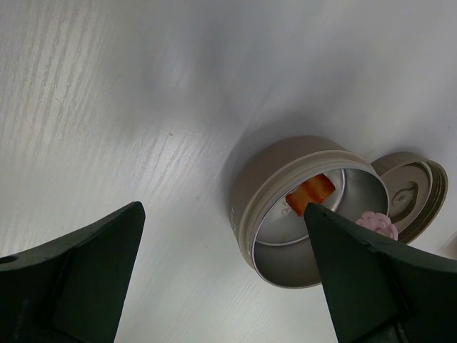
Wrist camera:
**Question:** Please estimate the fingertips' distance from the food near (x=315, y=191). [meters]
**Answer:** 0.093 m.

**Question:** find the forward offset of the lid near (x=415, y=180) from the fingertips along the gripper's pointing direction
[meters]
**Answer:** 0.090 m.

**Question:** By how much, and which way, is the lid near (x=415, y=180) off to the side of the gripper? [meters]
**Answer:** 0.183 m to the right.

